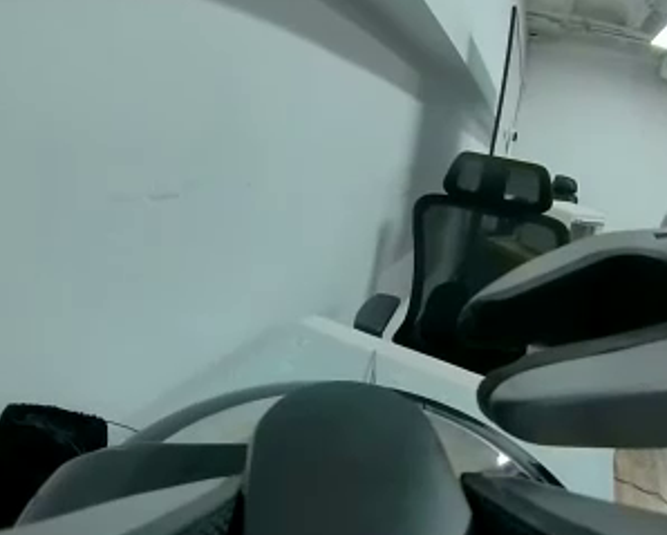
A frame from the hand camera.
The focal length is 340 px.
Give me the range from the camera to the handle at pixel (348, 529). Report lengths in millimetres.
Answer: 71 mm
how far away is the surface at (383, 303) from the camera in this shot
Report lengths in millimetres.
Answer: 913 mm
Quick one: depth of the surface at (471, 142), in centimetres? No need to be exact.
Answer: 227 cm
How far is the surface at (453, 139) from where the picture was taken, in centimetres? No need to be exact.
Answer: 182 cm
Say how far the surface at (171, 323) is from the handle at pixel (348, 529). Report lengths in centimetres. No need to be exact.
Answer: 50 cm
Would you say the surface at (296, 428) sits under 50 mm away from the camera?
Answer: No
